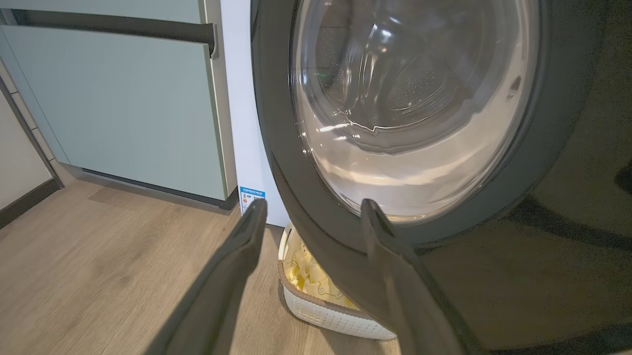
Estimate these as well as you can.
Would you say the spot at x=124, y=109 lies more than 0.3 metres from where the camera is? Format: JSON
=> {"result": true}
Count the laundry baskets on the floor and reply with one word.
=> One
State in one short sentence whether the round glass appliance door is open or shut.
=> The round glass door is open.
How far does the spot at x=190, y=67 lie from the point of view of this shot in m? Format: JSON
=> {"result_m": 0.434}
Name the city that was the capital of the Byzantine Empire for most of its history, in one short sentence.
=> Constantinople was the capital of the Byzantine Empire for most of its history.
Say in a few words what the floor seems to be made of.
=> Wood or wood-look planks
